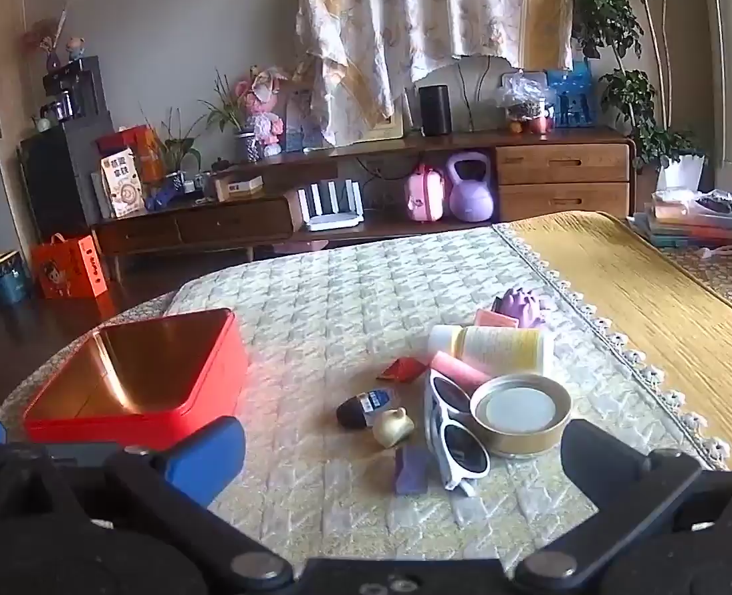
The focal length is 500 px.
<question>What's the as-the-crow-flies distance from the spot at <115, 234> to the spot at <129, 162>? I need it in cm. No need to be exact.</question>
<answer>38cm or so.</answer>
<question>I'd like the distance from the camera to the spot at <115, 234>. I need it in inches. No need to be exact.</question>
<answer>The spot at <115, 234> sits about 90in away.</answer>
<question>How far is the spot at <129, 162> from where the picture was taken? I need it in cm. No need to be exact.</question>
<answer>Roughly 230cm.</answer>
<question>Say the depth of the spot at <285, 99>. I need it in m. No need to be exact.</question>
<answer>Maybe 2.13m.</answer>
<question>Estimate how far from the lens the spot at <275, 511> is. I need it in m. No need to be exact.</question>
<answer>Maybe 0.32m.</answer>
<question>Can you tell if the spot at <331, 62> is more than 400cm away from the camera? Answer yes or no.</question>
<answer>No.</answer>
